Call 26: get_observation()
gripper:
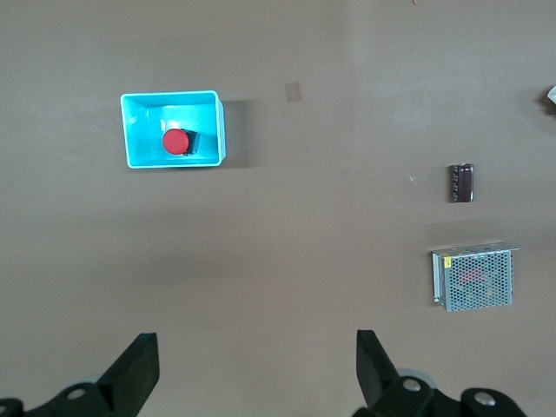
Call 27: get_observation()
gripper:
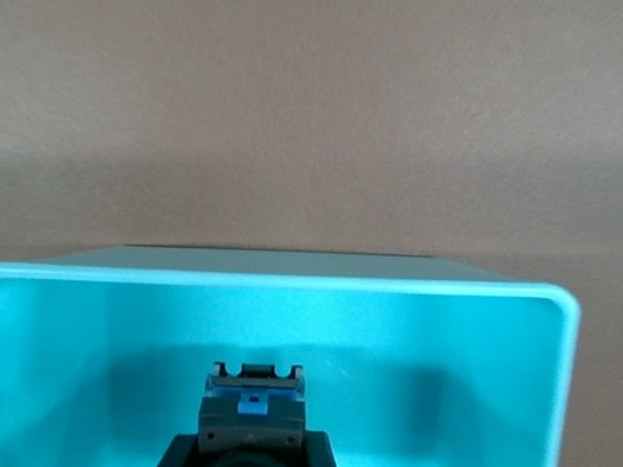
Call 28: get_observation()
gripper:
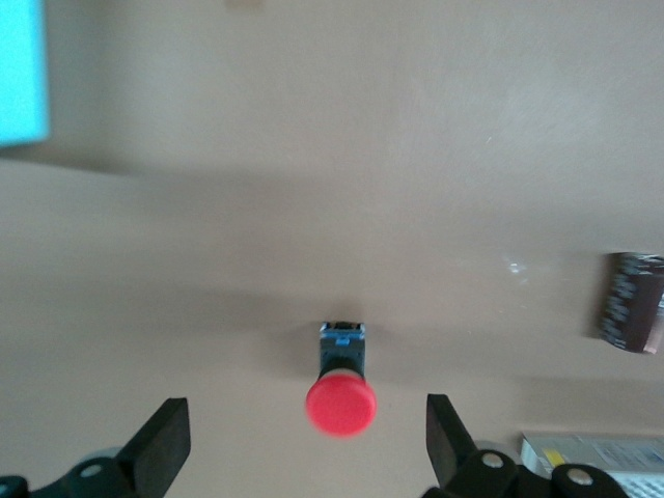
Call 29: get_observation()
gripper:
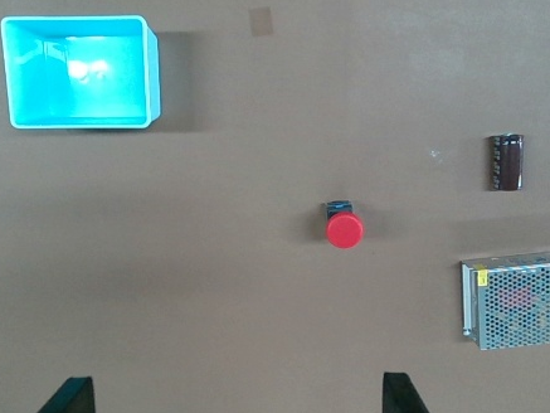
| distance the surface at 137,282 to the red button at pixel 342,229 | 26.4 cm. |
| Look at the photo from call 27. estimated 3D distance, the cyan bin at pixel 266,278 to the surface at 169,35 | 10.2 cm. |
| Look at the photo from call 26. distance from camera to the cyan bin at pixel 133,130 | 51.9 cm. |
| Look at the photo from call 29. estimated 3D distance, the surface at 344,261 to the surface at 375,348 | 12.1 cm. |
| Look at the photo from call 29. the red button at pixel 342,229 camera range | 50.6 cm. |
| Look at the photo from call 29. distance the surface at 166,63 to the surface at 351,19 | 21.2 cm. |
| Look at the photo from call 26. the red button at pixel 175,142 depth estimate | 49.2 cm. |
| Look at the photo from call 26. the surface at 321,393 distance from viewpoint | 64.8 cm. |
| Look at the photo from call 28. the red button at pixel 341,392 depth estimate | 21.5 cm. |
